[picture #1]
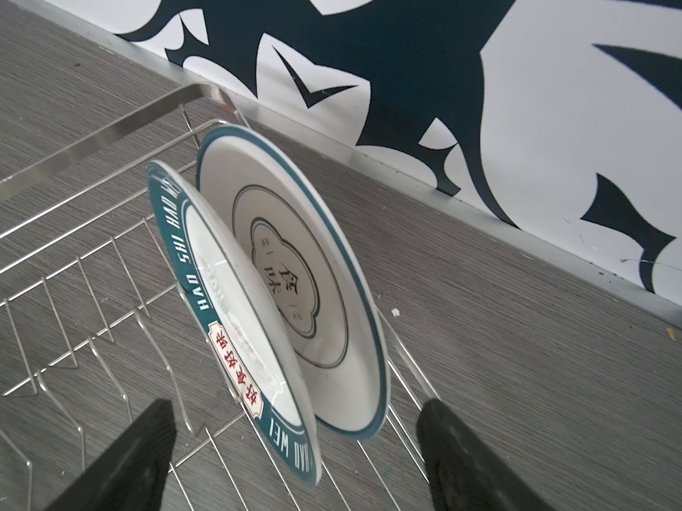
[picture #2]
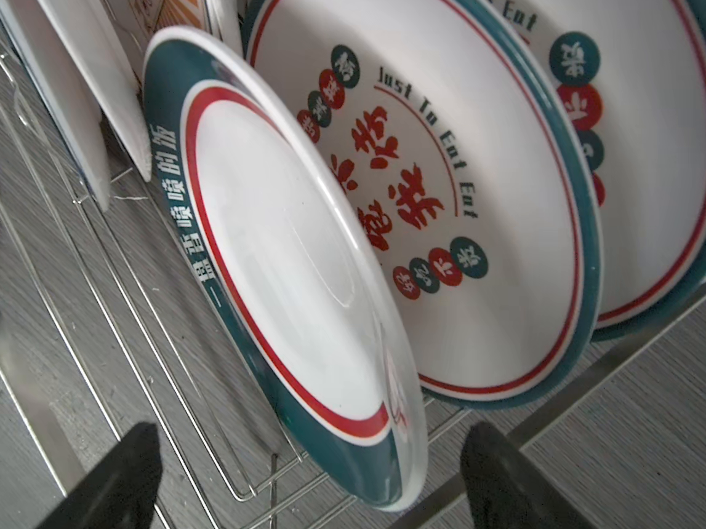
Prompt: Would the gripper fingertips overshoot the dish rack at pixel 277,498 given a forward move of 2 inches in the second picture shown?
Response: No

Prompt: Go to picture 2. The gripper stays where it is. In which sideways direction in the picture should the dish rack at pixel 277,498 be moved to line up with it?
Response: right

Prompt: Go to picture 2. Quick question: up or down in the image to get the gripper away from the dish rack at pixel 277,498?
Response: up

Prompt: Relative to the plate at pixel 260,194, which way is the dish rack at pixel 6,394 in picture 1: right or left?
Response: left

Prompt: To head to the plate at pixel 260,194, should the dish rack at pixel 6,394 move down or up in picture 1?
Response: up

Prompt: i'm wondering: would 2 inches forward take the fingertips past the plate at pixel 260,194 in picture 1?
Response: No

